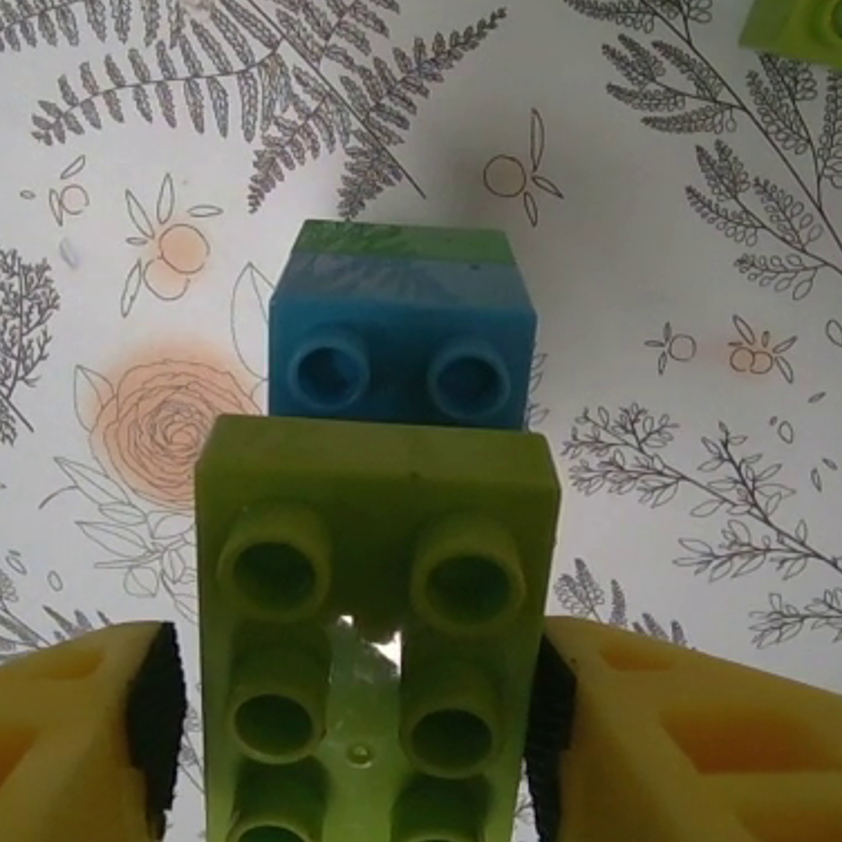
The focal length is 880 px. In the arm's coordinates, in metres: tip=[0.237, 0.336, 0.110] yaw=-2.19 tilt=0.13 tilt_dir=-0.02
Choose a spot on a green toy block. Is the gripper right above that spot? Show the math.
Green toy block: pixel (379, 552)
Spot straight below the gripper: (351, 659)
Offset right in the image: about 0.004 m
Offset up in the image: about 0.017 m
Image right, in the arm's axes = (cos(yaw), sin(yaw)) = (cos(-2.19), sin(-2.19)) = (-0.580, -0.814)
Image up, in the arm's axes = (-sin(yaw), cos(yaw)) = (0.814, -0.580)
Move = offset right * image right + offset up * image up = 0.004 * (-0.580, -0.814) + 0.017 * (0.814, -0.580) = (0.012, -0.013) m
Goal = tip + move = (0.237, 0.336) + (0.012, -0.013) = (0.249, 0.323) m
Length of the move = sqrt(0.012^2 + (-0.013)^2) = 0.018 m
Lined up (within 0.02 m)? 0.018 < 0.02, so yes
